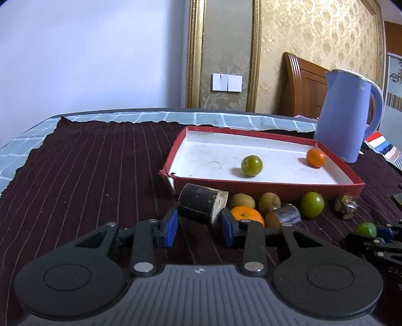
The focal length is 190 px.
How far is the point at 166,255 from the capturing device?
0.17 m

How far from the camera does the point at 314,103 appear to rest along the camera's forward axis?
106.8cm

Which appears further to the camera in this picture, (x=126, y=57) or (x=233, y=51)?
(x=233, y=51)

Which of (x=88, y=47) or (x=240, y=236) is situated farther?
(x=88, y=47)

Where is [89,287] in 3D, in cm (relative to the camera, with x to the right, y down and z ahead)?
(-3.5, 3.9, 4.3)

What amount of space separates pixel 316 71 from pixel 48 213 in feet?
5.06

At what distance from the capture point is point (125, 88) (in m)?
0.85

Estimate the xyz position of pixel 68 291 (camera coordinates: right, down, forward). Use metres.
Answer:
(-0.042, 0.040, 0.039)

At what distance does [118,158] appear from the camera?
32.8 cm

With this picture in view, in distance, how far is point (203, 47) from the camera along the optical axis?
78.5 cm

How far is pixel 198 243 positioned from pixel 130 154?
0.759ft

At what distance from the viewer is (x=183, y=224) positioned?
0.671 feet

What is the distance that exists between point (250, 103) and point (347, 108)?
2.311 ft

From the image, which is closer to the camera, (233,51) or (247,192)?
(247,192)

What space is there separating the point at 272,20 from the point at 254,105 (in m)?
0.59

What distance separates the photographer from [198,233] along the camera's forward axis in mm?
194

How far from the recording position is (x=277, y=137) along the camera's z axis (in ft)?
1.28
